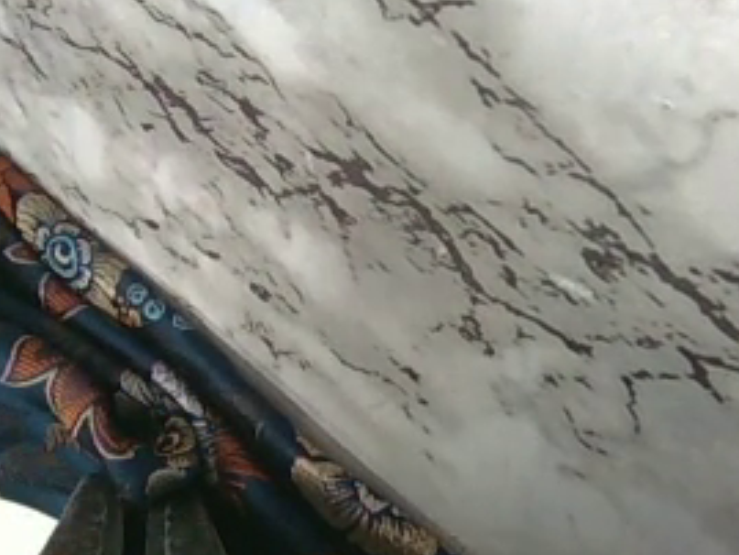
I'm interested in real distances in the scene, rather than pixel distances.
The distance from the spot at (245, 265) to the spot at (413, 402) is 2.6 cm.
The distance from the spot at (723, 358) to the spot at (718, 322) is 0.3 cm.
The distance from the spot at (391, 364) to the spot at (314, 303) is 1.1 cm.
